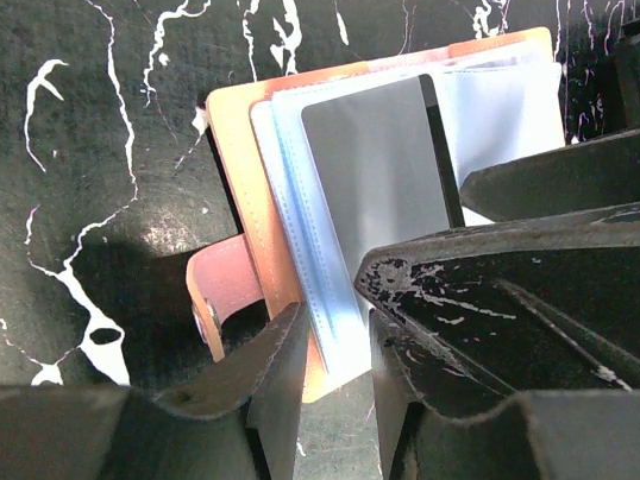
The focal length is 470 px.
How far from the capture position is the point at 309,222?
0.475 feet

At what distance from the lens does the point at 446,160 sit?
0.170m

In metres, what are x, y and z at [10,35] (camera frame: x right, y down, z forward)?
(-0.073, -0.048, 0.113)

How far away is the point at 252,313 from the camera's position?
0.146 metres

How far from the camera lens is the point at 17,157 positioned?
115 mm

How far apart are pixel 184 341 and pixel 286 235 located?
0.143 feet

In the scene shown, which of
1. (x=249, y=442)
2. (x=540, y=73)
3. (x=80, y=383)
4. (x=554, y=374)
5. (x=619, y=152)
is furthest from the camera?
(x=540, y=73)

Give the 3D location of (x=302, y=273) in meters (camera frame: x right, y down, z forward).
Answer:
(-0.005, 0.011, 0.146)

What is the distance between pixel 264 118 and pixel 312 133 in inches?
0.59

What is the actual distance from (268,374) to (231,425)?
0.034m

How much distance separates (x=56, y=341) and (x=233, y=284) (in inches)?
1.89

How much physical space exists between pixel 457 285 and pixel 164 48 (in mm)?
101

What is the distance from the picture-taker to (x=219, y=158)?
0.140 m

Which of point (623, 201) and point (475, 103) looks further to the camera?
point (475, 103)

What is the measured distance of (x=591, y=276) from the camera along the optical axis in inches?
3.14

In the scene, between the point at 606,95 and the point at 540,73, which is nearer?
the point at 540,73

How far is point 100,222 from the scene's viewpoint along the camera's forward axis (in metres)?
0.125

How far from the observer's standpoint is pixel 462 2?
0.185 meters

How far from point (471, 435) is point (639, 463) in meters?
0.016

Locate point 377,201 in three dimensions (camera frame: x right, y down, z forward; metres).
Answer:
(0.019, -0.013, 0.156)

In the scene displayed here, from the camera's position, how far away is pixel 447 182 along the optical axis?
0.558 ft

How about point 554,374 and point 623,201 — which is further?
point 623,201

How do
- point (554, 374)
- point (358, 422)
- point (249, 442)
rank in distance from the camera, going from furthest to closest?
point (358, 422)
point (554, 374)
point (249, 442)
